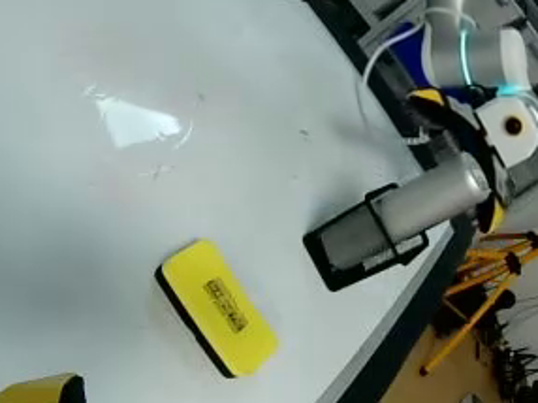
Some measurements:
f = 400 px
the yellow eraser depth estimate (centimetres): 30
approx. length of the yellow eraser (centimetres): 11
